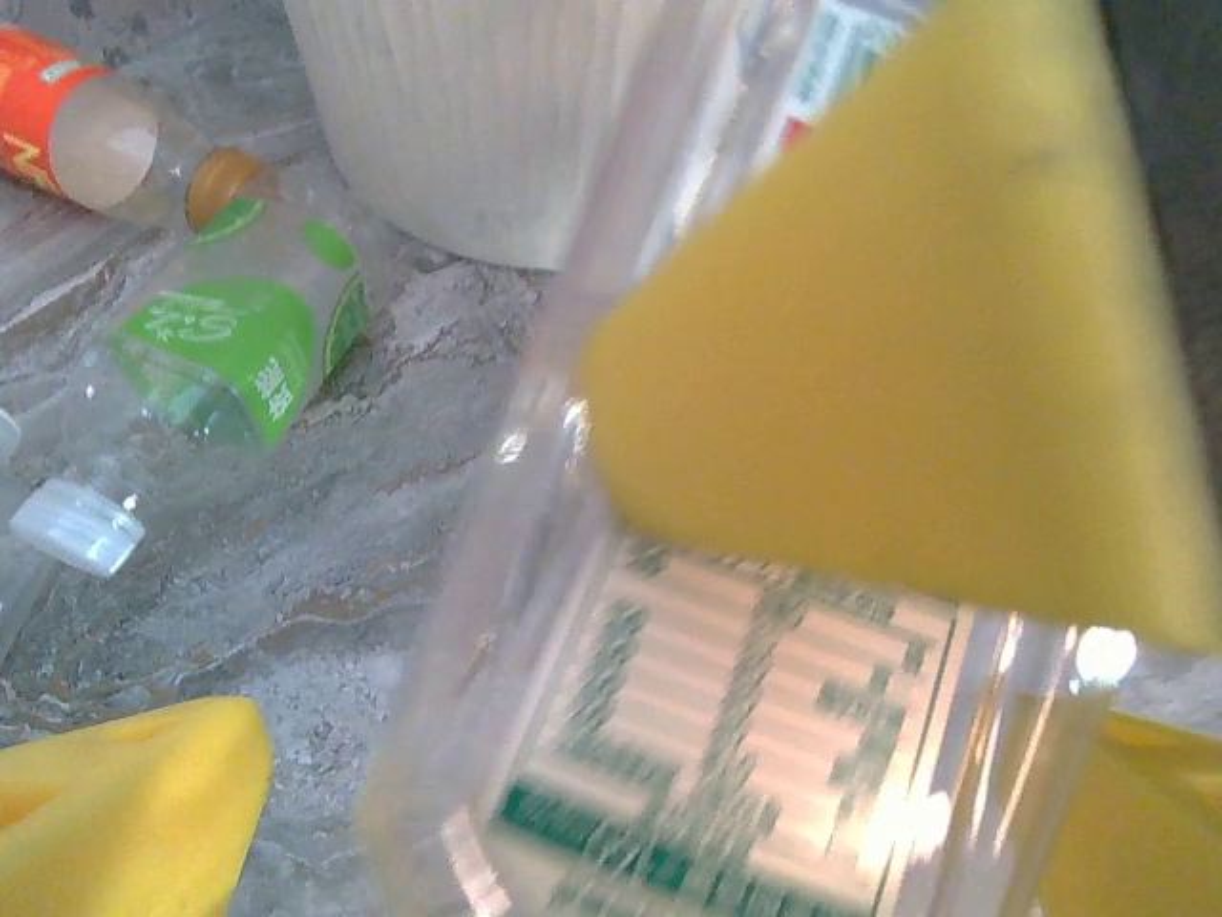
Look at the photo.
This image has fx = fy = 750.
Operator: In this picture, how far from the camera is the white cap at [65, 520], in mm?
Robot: 221 millimeters
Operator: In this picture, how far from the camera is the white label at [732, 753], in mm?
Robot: 58 millimeters
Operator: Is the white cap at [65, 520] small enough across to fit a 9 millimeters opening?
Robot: no
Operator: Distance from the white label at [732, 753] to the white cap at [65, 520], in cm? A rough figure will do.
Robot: 24 centimeters
